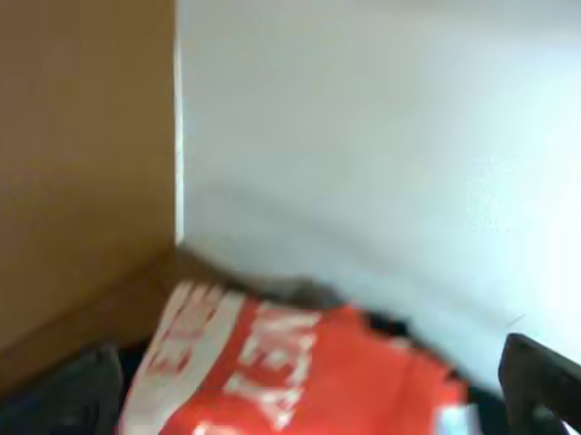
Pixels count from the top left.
Which has the larger distance to the camera, the shirt located at <287, 375> or the spot at pixel <44, 405>? Reply in plain English. Answer: Given the shirt located at <287, 375> and the spot at pixel <44, 405>, the farther one from the lens is the shirt located at <287, 375>.
Which is closer to where the photo was taken from, the white wall located at <471, 144> or the spot at pixel <216, 150>? Reply in plain English. Answer: Between the spot at pixel <216, 150> and the white wall located at <471, 144>, the nearer to the camera turns out to be the white wall located at <471, 144>.
If you measured from the camera, would the spot at pixel <466, 143> or the spot at pixel <331, 121> be closer? Reply in plain English. Answer: Between the spot at pixel <466, 143> and the spot at pixel <331, 121>, the one more in the foreground is the spot at pixel <466, 143>.
Please verify whether the lens is less than 800 mm from the spot at pixel <26, 33>. Return a boolean. Answer: true
Depth to the spot at pixel <193, 352>, please. Use mm. Reply in plain English. Answer: From the viewpoint of this photo, the spot at pixel <193, 352> is 294 mm away.
Find the distance between the spot at pixel <252, 358> and the camera. Use mm. Reply in plain English. Answer: The spot at pixel <252, 358> sits 289 mm from the camera.
